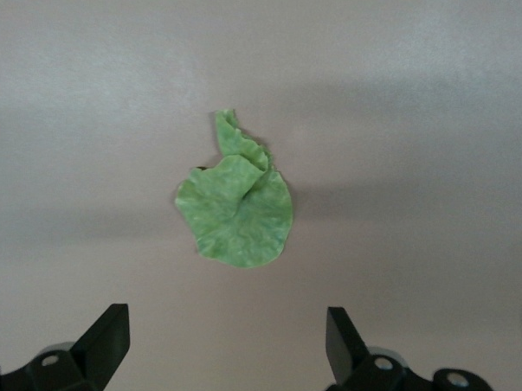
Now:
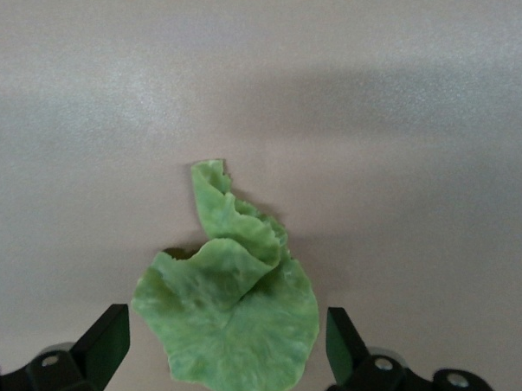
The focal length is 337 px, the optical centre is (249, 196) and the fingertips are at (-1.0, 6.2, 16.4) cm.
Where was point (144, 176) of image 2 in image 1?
[183, 120]
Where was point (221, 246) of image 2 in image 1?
[232, 160]
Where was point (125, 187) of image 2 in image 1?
[172, 127]
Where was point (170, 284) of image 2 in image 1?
[199, 189]
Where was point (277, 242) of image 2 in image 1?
[266, 159]
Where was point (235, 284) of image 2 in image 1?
[240, 185]
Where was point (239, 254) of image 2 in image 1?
[243, 164]
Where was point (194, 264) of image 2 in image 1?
[215, 171]
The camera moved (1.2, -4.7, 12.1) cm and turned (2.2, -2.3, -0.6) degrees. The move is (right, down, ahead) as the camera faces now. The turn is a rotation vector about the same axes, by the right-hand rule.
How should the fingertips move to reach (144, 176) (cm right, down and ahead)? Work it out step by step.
In image 1: (183, 120)
Lens distortion: small
With the camera's turn undone = (183, 120) rotated by (-2.2, 2.3, 0.6) degrees = (198, 133)
Shift in x = 198 - 144 = 54 px
Pixels from centre = 198 - 249 = -51 px
Depth = (focal length · move right - pixels from centre · move ahead) / shift = (337 · 1.2 - (-51) · 12.1) / 54 = (404.4 - (-617.1)) / 54 = 1021.5 / 54 = 18.9 cm
Right of the camera = (x - centre x) · depth / focal length = (144 - 249) · 18.9 / 337 = -5.9 cm
Down from the camera = (y - centre y) · depth / focal length = (176 - 196) · 18.9 / 337 = -1.1 cm
From the fingertips = (right, down, depth) - fingertips = (-5.9, -1.1, 18.9) - (-1.0, 6.2, 16.4) = (-4.9, -7.3, 2.5) cm
Between the fingers? no
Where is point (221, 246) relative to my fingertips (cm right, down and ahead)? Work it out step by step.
In image 1: (232, 160)
Lens distortion: small
With the camera's turn undone = (232, 160) rotated by (-2.2, 2.3, 0.6) degrees = (246, 173)
Shift in y = 173 - 246 = -73 px
Pixels from centre = 173 - 196 = -23 px
Depth = (focal length · move down - pixels from centre · move ahead) / shift = (337 · (-4.7) - (-23) · 12.1) / (-73) = (-1583.9 - (-278.3)) / (-73) = -1305.6 / (-73) = 17.9 cm
Right of the camera = (x - centre x) · depth / focal length = (221 - 249) · 17.9 / 337 = -1.5 cm
Down from the camera = (y - centre y) · depth / focal length = (246 - 196) · 17.9 / 337 = 2.7 cm
From the fingertips = (right, down, depth) - fingertips = (-1.5, 2.7, 17.9) - (-1.0, 6.2, 16.4) = (-0.5, -3.5, 1.5) cm
Between the fingers? no
